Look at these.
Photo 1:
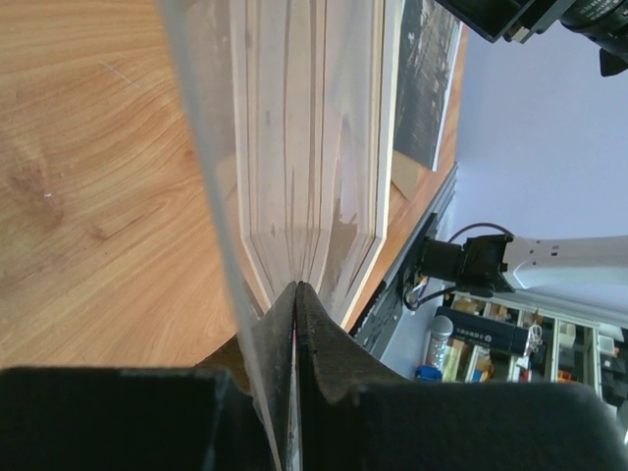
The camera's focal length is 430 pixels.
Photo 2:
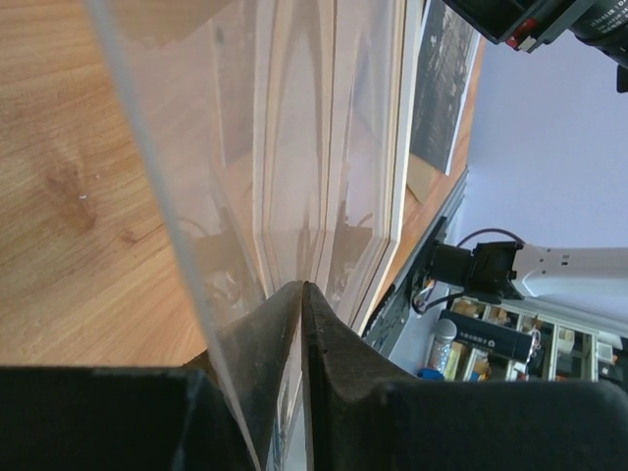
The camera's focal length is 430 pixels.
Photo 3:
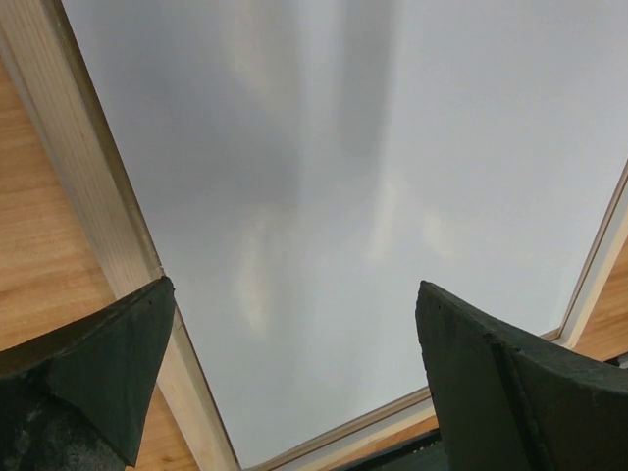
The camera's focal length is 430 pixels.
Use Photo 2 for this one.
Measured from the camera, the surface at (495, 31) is 28.0 cm away.
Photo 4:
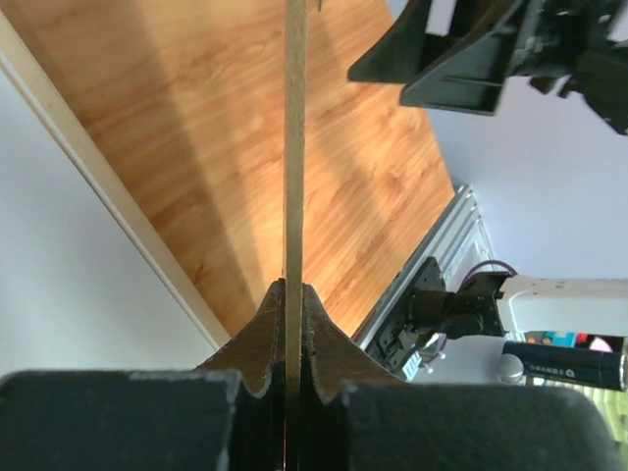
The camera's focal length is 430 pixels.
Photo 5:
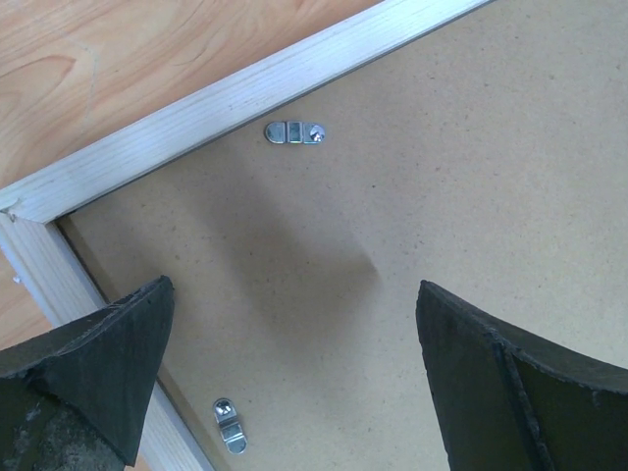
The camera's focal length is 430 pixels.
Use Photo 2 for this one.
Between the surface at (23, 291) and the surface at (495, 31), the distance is 30.0 cm.
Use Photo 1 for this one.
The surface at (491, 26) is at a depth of 27.2 cm.
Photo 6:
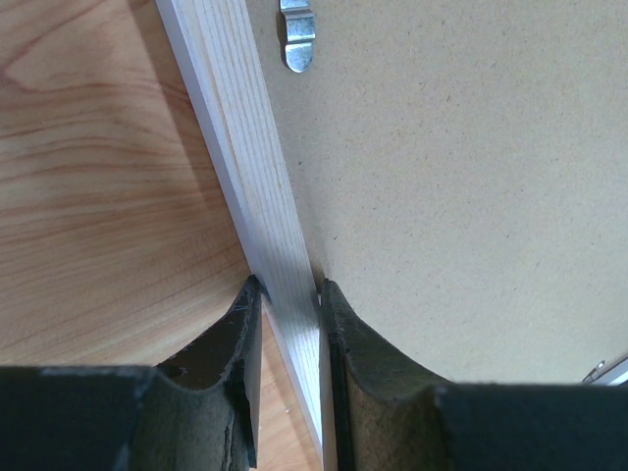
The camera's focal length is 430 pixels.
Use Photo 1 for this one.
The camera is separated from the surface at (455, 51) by 66.1 cm.
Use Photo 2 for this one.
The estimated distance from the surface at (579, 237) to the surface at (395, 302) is 53.5 cm.
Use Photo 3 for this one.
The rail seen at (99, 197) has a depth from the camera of 14.4 cm.
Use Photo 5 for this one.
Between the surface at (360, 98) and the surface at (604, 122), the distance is 12.0 cm.
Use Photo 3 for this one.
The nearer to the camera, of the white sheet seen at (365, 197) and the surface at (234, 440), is the white sheet seen at (365, 197).
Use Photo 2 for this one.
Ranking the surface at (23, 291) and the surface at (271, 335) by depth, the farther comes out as the surface at (23, 291).
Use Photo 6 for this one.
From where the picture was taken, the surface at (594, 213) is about 21.6 cm away.
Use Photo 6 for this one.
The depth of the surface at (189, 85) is 10.7 cm.
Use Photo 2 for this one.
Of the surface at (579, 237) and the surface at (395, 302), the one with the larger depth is the surface at (579, 237).
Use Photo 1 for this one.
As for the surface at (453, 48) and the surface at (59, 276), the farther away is the surface at (453, 48).
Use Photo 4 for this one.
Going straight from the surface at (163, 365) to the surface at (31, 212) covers 16.7 cm.
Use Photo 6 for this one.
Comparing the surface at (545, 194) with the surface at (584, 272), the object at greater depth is the surface at (584, 272).
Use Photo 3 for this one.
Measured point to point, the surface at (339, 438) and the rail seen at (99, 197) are 26.8 cm apart.
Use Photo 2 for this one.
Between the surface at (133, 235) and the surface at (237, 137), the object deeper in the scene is the surface at (237, 137).
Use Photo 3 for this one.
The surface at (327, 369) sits 28.0 cm from the camera.
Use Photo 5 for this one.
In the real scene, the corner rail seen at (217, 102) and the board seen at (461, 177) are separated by 11.0 cm, point to point.
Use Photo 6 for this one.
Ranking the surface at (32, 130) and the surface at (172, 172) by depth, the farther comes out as the surface at (172, 172).
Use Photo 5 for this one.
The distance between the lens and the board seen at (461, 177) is 18.9 cm.
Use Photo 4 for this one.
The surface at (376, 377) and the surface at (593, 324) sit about 51.4 cm from each other.
